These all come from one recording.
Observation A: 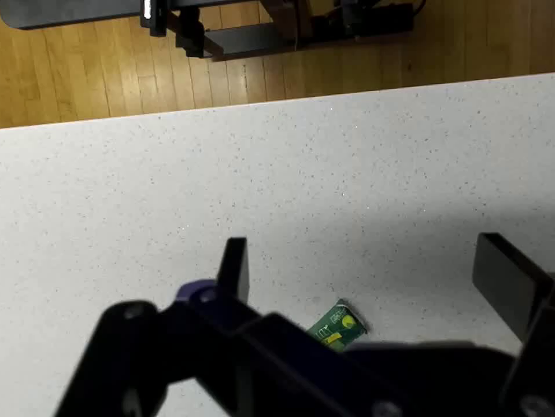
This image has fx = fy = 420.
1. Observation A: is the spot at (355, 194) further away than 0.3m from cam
yes
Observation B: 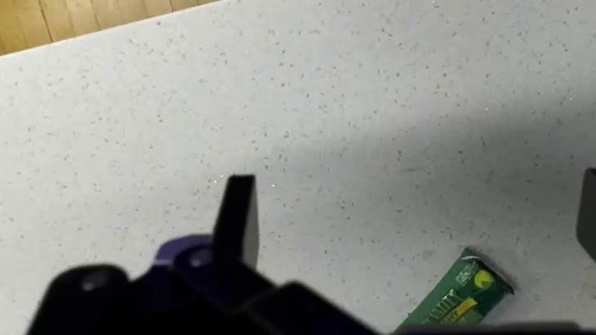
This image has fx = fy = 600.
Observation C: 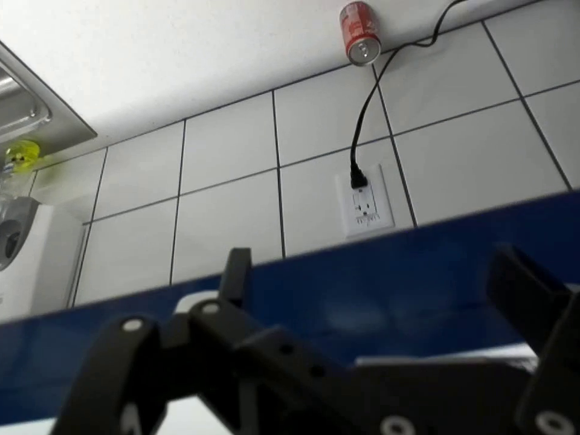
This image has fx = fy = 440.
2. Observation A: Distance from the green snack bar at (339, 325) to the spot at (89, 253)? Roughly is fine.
about 0.32m
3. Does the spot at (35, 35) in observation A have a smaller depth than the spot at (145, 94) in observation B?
no
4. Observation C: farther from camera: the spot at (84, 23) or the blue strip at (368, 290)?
the spot at (84, 23)
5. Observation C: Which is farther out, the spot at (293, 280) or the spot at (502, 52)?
the spot at (502, 52)
